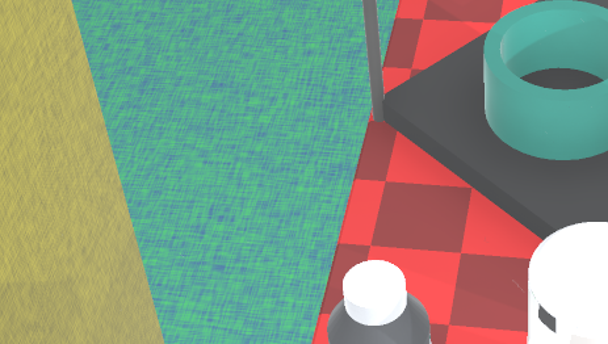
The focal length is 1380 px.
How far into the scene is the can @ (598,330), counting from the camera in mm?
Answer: 606 millimeters
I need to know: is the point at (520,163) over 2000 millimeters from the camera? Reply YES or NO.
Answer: NO
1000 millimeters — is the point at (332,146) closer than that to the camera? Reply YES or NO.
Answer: NO
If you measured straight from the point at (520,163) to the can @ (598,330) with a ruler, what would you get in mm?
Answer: 234 millimeters
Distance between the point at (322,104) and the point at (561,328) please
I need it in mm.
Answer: 1512 millimeters
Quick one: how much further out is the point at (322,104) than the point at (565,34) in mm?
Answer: 1250 millimeters
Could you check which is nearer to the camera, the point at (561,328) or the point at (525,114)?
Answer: the point at (561,328)
